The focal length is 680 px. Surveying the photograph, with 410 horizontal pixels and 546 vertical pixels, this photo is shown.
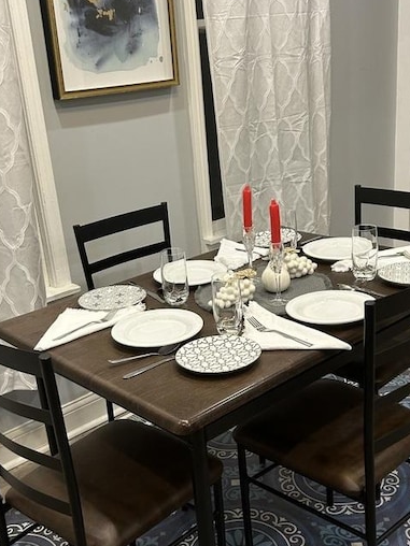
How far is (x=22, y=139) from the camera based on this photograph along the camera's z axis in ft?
7.59

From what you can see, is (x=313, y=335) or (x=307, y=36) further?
(x=307, y=36)

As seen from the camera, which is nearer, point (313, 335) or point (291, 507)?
point (313, 335)

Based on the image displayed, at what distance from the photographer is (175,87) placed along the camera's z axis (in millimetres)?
2894

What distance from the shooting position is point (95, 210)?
2716 mm

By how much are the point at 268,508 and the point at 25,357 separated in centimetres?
123

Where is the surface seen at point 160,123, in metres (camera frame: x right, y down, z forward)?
(-0.19, -0.63, 2.87)

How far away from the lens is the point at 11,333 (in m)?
1.87

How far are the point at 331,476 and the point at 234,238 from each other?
117cm

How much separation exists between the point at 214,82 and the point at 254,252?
0.95m

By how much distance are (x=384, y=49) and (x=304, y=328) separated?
2.72 meters

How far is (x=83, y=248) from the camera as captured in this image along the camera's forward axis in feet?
7.69

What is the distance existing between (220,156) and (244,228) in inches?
40.0

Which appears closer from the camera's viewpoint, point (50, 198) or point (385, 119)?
point (50, 198)

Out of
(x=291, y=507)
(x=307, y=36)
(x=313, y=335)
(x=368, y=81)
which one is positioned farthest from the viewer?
(x=368, y=81)

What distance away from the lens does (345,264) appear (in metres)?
2.15

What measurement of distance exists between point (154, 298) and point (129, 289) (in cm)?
9

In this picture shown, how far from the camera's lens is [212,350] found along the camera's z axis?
1627mm

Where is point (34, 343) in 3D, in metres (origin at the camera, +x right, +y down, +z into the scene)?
(-0.45, 0.19, 1.79)

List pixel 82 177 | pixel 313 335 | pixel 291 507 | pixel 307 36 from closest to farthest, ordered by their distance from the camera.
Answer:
pixel 313 335
pixel 291 507
pixel 82 177
pixel 307 36

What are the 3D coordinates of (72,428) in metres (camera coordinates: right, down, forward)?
(-0.55, 0.64, 2.77)

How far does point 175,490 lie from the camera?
163cm

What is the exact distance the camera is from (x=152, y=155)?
113 inches
